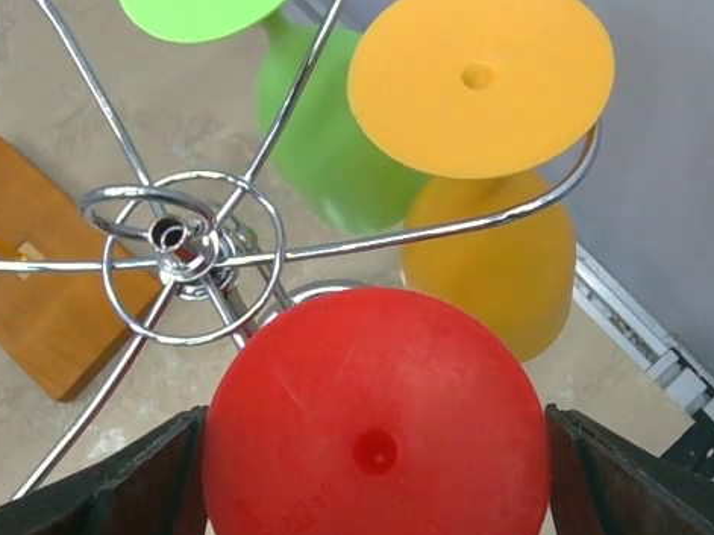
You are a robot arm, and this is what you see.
[request] Between the point at x=658, y=179 and the point at x=584, y=461, which is nearer the lens? Return JSON.
[reply] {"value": "point at x=584, y=461"}
[request] which one closer to camera, the point at x=458, y=331 or the point at x=658, y=276? Return JSON.
[reply] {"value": "point at x=458, y=331"}
[request] Estimate, in the real 3D scene, the distance from the point at x=658, y=179 to the point at x=658, y=276. Measure in millimetres. Return JSON.
[reply] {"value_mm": 105}
[request] Looking at this photo, what's the depth of the point at x=58, y=355 (millimetres)? Return JSON.
[reply] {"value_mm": 521}
[request] how far between the point at x=584, y=461 and the point at x=37, y=282
Measure in millimetres. Return JSON.
[reply] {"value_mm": 519}
